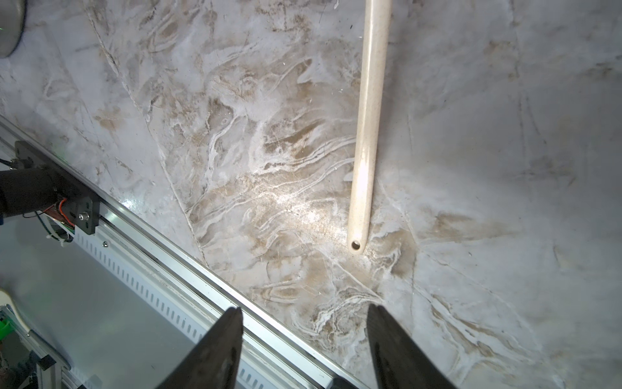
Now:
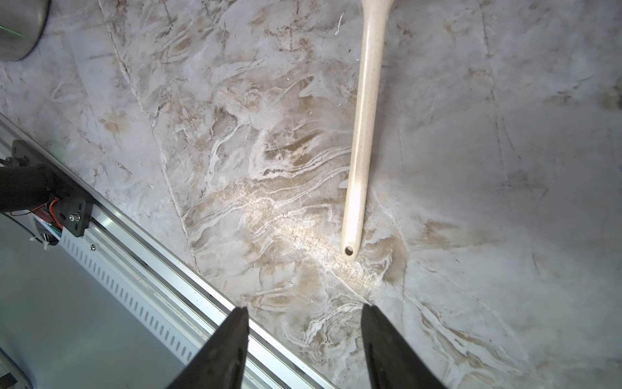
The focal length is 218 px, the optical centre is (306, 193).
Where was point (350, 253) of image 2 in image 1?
[357, 247]
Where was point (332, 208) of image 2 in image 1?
[337, 202]
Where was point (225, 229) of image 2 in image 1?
[230, 225]
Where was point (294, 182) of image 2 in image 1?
[296, 176]
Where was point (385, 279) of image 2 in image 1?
[393, 272]
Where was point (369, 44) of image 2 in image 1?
[373, 21]
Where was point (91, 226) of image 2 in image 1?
[101, 223]
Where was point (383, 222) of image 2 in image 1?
[391, 216]
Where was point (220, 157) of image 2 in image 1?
[219, 152]
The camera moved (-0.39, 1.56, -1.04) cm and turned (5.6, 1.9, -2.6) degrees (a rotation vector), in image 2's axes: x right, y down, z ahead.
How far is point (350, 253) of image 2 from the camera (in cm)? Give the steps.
Match in image 1: (357, 247)
Lens distortion: small
With the camera's turn undone = (357, 247) rotated by (-5.6, -1.9, 2.6) degrees = (348, 272)
Disparity in y = 272 − 253 = 19 px
Pixels from centre = 272 − 193 = 79 px
Depth = (focal length × move down − pixels from centre × move ahead) ÷ disparity = (218 × 1.56 − 79 × (-1.04)) ÷ 19 = (340.08 − (-82.16)) ÷ 19 = 422.24 ÷ 19 = 22.2 cm
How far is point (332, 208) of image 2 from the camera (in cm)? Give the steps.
Match in image 1: (337, 202)
Lens distortion: small
With the camera's turn undone = (337, 202) rotated by (-5.6, -1.9, 2.6) degrees = (329, 225)
Disparity in y = 225 − 208 = 17 px
Pixels from centre = 225 − 193 = 32 px
Depth = (focal length × move down − pixels from centre × move ahead) ÷ disparity = (218 × 1.56 − 32 × (-1.04)) ÷ 17 = (340.08 − (-33.28)) ÷ 17 = 373.36 ÷ 17 = 22.0 cm
